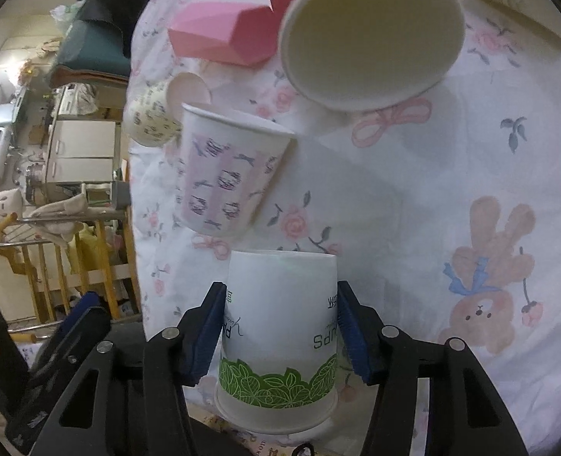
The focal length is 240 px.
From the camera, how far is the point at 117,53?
32.4 centimetres

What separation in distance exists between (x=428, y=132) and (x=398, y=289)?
83 millimetres

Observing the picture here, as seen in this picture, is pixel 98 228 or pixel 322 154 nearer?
pixel 322 154

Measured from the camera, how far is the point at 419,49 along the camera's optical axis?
6.9 cm

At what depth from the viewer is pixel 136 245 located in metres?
0.290

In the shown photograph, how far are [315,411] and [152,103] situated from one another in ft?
0.792

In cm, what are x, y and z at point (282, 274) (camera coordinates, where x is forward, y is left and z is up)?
(9.0, -0.1, -1.8)

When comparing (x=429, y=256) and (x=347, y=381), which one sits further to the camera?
(x=347, y=381)

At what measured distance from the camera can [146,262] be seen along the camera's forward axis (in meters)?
0.271

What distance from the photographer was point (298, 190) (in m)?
0.149

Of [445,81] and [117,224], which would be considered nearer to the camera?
[445,81]

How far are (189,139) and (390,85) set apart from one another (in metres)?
0.106

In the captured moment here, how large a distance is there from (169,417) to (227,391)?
52mm

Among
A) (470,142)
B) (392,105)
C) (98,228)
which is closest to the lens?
(470,142)

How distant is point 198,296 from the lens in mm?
210

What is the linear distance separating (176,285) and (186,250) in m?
0.046

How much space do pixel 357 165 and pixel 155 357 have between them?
0.128 m

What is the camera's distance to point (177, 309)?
0.233 meters

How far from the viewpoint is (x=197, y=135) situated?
0.108 meters

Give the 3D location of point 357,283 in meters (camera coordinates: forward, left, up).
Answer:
(0.126, -0.043, -0.031)

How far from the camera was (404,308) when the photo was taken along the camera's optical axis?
0.353ft

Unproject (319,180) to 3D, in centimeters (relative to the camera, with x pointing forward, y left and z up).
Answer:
(13.9, -2.3, 2.8)

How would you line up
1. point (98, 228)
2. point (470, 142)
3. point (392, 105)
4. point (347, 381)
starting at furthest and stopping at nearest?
point (98, 228)
point (347, 381)
point (392, 105)
point (470, 142)
